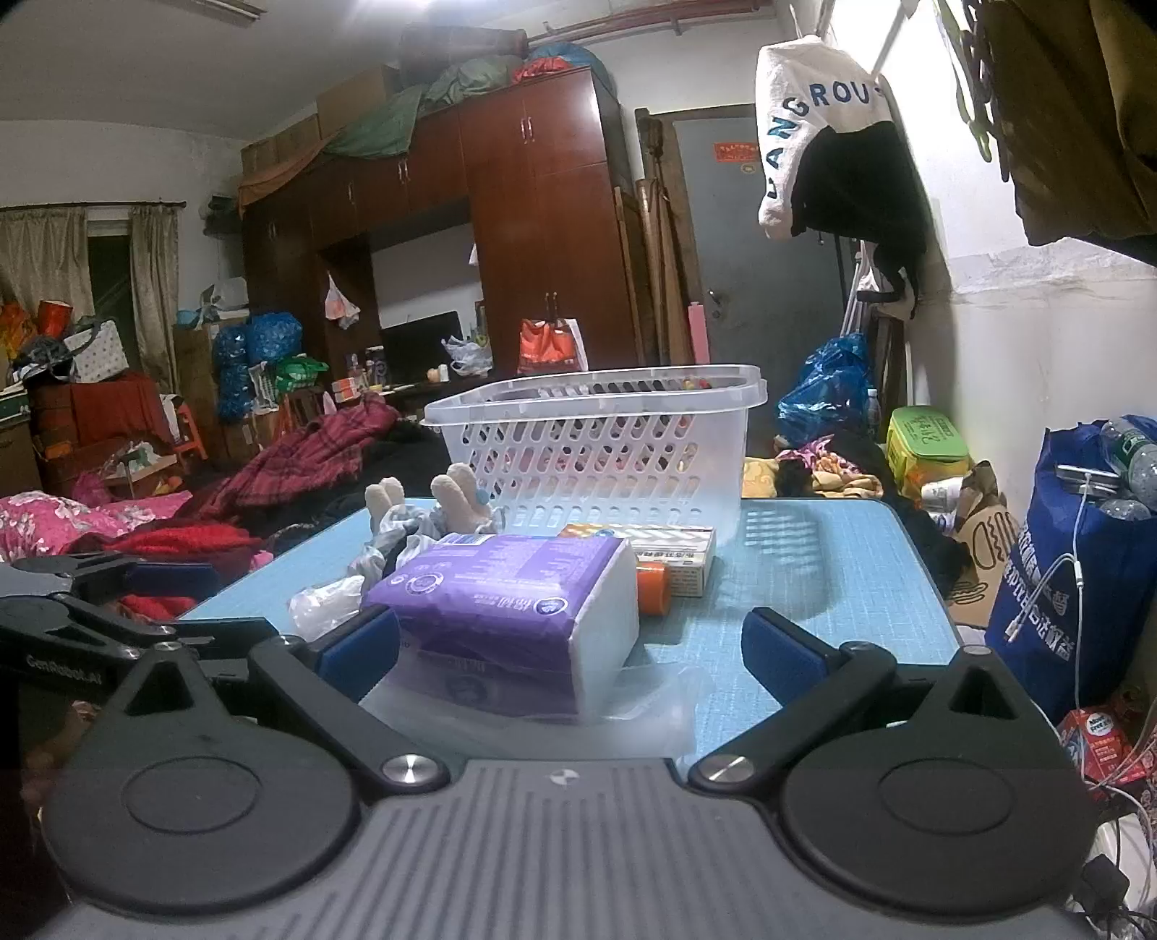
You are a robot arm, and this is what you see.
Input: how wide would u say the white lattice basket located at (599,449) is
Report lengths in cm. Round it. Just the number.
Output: 25
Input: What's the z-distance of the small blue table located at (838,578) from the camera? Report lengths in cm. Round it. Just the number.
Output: 35
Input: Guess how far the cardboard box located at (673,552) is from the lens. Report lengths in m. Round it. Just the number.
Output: 0.37
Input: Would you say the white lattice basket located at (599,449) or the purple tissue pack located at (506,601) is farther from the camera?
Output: white lattice basket
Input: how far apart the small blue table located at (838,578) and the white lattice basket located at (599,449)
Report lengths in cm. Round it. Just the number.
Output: 20
